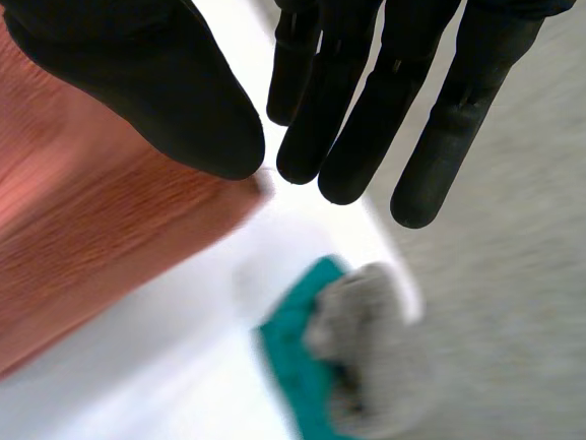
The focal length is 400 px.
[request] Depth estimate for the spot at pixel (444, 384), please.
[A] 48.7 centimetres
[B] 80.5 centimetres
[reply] B
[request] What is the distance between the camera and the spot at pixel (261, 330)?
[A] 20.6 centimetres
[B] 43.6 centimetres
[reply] B
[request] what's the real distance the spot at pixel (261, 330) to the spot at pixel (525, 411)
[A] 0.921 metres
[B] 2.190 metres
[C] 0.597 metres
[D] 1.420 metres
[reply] C
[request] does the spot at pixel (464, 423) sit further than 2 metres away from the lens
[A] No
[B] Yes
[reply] A
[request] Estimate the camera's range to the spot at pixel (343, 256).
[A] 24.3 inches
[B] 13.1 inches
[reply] A
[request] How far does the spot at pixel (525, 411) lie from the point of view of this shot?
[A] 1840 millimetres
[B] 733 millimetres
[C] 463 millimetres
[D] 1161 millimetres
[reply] B
